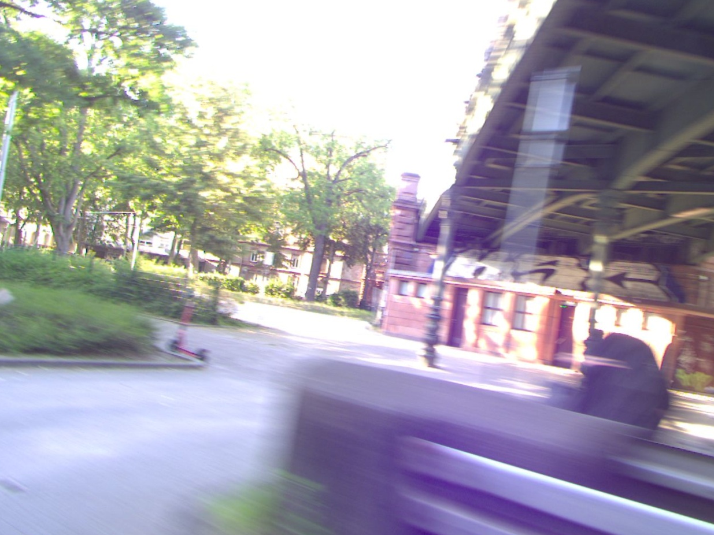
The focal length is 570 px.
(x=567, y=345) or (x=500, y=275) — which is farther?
(x=500, y=275)

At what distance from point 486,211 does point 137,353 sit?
15.9m

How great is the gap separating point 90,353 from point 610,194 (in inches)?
419

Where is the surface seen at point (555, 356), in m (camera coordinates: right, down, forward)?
(7.35, 3.19, 20.28)

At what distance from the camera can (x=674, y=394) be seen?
3.61m

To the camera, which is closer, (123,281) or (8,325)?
(8,325)

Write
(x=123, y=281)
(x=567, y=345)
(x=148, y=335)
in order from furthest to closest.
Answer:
(x=123, y=281) → (x=567, y=345) → (x=148, y=335)

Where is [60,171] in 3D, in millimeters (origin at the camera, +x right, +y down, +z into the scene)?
(-14793, -4597, 31421)

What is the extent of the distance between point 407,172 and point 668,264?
42.5 ft

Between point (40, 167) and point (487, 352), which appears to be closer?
point (487, 352)

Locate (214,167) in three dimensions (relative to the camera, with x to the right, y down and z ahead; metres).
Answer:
(-4.64, -3.20, 19.96)

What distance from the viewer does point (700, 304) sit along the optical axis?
20.1m

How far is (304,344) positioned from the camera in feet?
56.9

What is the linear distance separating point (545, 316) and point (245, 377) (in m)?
13.5

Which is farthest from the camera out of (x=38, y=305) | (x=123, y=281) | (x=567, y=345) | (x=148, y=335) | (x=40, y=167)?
(x=40, y=167)

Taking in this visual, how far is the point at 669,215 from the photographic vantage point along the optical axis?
16256 mm

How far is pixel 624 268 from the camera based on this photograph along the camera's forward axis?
21.8 metres

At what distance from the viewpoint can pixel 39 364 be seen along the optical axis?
8123mm

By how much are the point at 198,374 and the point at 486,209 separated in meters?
15.7

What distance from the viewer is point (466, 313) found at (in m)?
22.6

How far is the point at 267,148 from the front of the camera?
1713 inches

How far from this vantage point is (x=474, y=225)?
25776mm

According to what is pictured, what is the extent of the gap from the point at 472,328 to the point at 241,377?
539 inches
